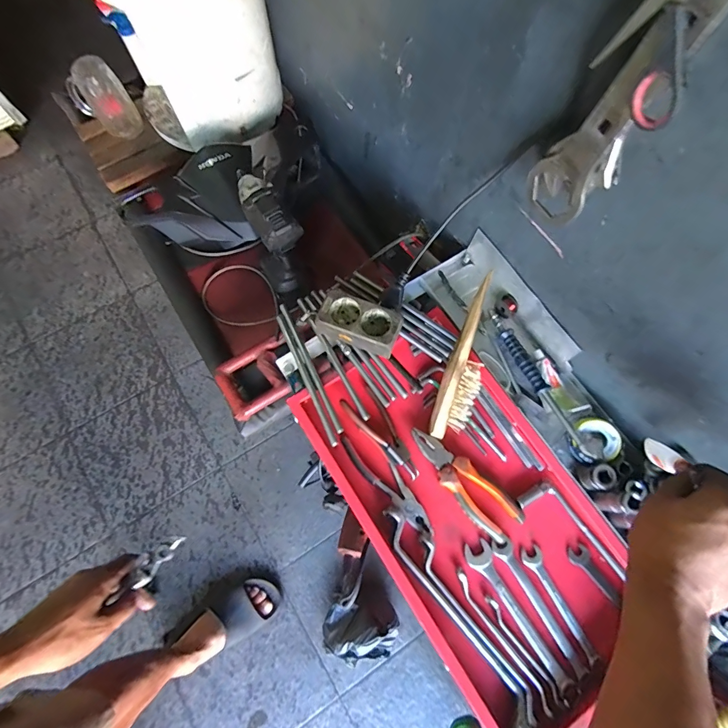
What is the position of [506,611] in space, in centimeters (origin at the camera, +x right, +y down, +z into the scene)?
(17.7, 30.7, 48.3)

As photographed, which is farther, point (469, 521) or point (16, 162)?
point (16, 162)

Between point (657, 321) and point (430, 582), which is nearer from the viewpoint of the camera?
point (657, 321)

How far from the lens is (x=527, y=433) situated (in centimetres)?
53.1

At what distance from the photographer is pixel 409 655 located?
0.914 m

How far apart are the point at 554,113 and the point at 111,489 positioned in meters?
1.189

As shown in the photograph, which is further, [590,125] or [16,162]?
[16,162]

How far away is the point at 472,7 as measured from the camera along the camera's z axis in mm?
383

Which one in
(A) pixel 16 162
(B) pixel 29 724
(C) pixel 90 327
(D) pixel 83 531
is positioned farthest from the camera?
(A) pixel 16 162

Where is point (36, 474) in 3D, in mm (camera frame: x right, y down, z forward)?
(-848, 286, 1010)

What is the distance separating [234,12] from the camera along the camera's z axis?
627 mm

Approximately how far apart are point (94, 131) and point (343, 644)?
49.09 inches

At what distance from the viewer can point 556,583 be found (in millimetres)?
500

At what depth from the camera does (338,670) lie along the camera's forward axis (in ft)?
2.949

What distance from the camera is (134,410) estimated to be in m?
1.069

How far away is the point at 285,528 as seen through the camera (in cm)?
99.0

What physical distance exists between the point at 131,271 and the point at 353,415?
3.382 ft

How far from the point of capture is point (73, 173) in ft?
4.426

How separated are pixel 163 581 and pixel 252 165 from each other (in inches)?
37.68

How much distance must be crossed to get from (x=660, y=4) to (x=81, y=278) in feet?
4.649

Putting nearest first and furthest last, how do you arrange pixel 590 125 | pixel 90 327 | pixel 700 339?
pixel 590 125
pixel 700 339
pixel 90 327

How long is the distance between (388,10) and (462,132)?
0.183 metres

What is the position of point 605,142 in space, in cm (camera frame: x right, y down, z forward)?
(18.7, -17.2, 30.2)
